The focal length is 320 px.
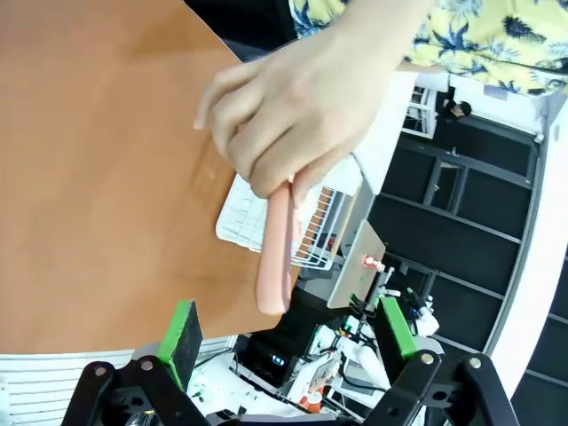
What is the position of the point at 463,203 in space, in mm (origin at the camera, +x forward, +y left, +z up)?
(4469, -2798, 221)

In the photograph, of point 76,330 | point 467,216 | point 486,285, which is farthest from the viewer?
point 467,216

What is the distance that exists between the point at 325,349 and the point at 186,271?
1.55 metres

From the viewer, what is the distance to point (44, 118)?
303mm

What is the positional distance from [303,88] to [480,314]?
505.4 centimetres

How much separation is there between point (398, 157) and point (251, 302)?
15.718 feet

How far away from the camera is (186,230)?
595 millimetres

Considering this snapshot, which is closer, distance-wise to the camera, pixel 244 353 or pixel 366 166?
pixel 366 166

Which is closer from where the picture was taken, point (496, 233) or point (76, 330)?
point (76, 330)

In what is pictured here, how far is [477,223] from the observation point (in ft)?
14.21

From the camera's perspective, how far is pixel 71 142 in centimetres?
34.8

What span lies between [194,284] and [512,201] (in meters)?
5.15

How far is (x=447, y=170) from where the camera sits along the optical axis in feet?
15.32

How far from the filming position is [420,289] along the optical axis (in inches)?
177.14

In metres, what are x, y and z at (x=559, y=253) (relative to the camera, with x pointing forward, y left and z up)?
(3.431, -4.027, -0.518)

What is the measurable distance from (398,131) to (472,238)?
3.55m

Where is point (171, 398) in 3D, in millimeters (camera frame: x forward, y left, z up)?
(85, 35, -56)

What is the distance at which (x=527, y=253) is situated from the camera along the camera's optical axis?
3.74 m

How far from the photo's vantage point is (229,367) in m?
1.00

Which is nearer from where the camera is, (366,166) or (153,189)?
(153,189)

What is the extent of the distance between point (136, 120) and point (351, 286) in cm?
199.8

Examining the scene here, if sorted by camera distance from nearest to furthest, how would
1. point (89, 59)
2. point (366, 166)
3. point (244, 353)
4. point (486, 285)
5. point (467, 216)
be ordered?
point (89, 59) < point (366, 166) < point (244, 353) < point (486, 285) < point (467, 216)

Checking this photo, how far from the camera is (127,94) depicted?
0.40m
